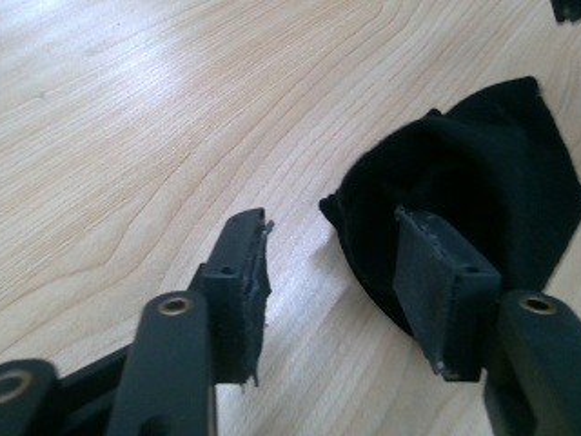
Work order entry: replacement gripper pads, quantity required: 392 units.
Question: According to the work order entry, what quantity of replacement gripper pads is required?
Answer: The work order entry requires 392 units.

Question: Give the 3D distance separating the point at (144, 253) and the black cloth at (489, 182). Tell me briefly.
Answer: The distance separating the point at (144, 253) and the black cloth at (489, 182) is roughly 11.9 cm.

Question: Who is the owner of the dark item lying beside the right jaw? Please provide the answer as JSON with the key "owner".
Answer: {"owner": "cannot be determined from the photo"}

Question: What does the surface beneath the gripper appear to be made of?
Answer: Wood or wood-effect laminate

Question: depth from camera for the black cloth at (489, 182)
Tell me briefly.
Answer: The black cloth at (489, 182) has a depth from the camera of 8.9 cm.

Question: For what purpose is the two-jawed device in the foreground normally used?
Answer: Grasping and holding objects

